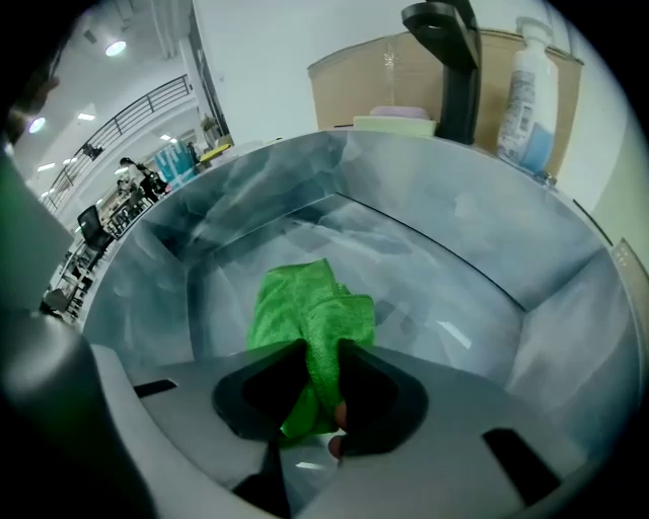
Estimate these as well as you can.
the point at <420, 285> distance from lens: 161mm
the point at <270, 153> distance from lens: 203mm
the point at <402, 277> distance from lens: 171mm
the point at <434, 143> distance from lens: 121mm
the point at <415, 230> distance from lens: 216mm
the point at <416, 268> distance from lens: 176mm
dist the point at <434, 143> to the point at <270, 153>: 226mm
the point at <385, 158> depth from viewpoint: 182mm
